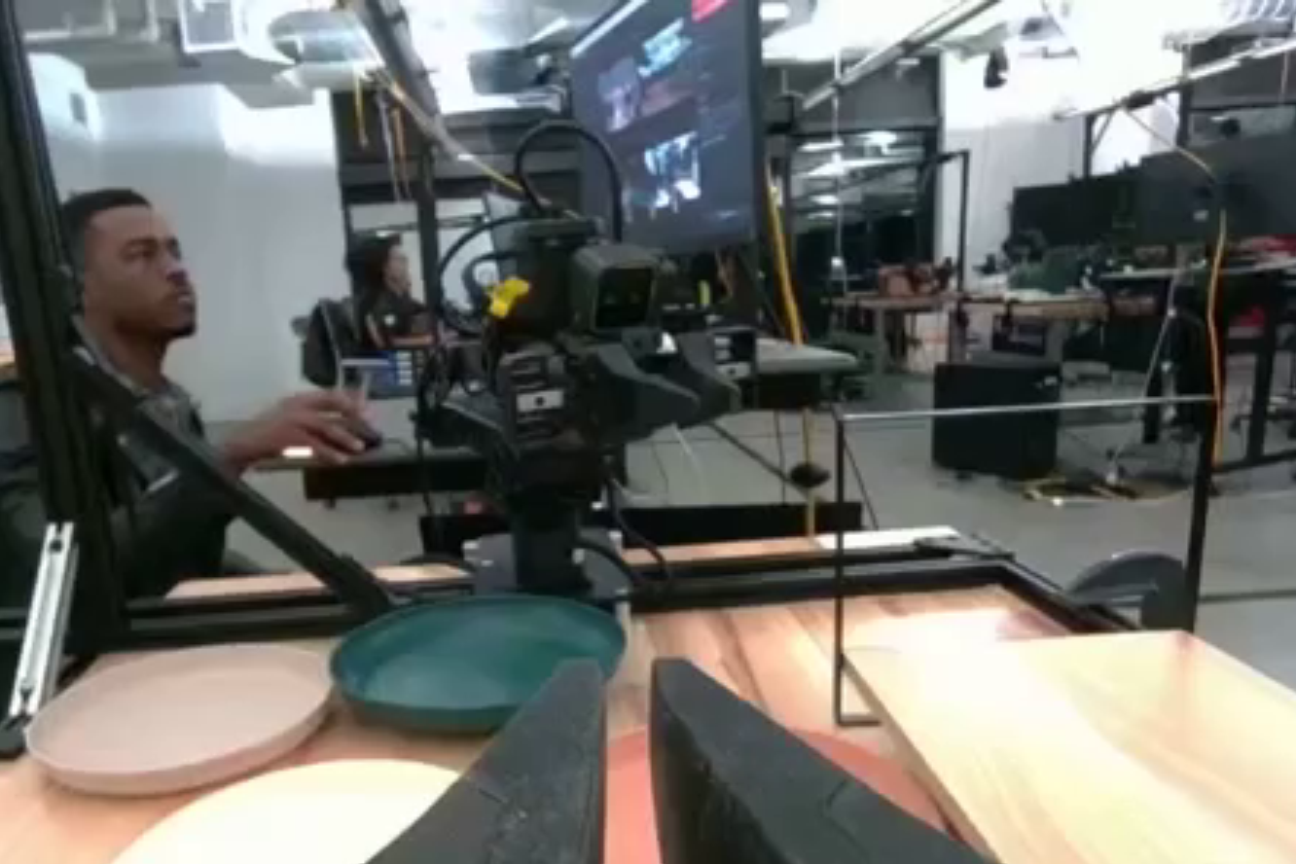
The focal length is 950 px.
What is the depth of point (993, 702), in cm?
48.2
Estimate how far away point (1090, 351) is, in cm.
401.9
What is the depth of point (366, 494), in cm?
120.3
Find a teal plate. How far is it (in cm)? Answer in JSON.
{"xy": [439, 669], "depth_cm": 64.5}
